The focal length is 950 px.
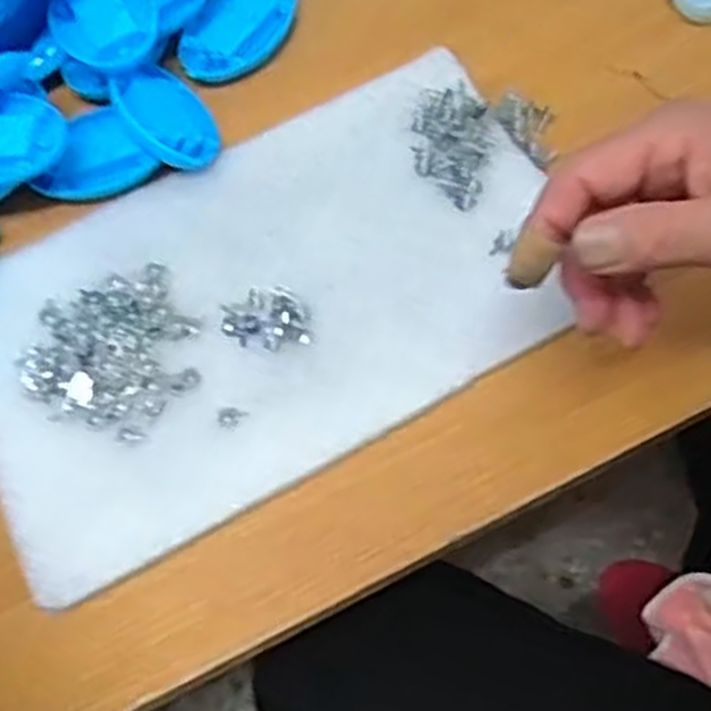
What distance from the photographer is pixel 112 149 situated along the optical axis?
0.52 m

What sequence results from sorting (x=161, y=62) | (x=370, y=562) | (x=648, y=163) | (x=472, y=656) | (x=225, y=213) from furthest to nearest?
1. (x=472, y=656)
2. (x=161, y=62)
3. (x=225, y=213)
4. (x=370, y=562)
5. (x=648, y=163)

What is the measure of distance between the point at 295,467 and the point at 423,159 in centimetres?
18.2

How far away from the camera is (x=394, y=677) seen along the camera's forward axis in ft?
2.00

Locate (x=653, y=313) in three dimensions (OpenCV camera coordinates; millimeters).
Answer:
(119, -17, 374)

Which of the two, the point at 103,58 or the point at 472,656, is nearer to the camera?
the point at 103,58

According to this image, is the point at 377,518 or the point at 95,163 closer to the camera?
the point at 377,518

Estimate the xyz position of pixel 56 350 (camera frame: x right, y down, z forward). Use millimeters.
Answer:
(-147, -3, 471)

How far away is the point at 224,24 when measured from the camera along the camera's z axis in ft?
1.85

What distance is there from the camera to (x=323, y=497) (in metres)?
0.43

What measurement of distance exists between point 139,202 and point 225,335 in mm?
103

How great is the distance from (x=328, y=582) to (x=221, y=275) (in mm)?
164

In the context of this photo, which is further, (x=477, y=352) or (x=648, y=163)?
(x=477, y=352)

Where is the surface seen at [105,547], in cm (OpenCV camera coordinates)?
(-11.0, 8.4, 42.5)

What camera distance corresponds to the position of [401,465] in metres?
0.43

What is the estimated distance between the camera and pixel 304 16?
58.2 centimetres

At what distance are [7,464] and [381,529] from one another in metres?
0.18

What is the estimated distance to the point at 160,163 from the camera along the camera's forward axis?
0.51 meters

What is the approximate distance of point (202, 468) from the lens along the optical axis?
0.43m

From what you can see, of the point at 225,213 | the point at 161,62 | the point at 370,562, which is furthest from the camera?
the point at 161,62

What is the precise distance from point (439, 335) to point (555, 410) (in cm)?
6.6

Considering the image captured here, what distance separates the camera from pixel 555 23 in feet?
1.82

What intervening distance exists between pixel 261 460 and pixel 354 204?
5.78 inches
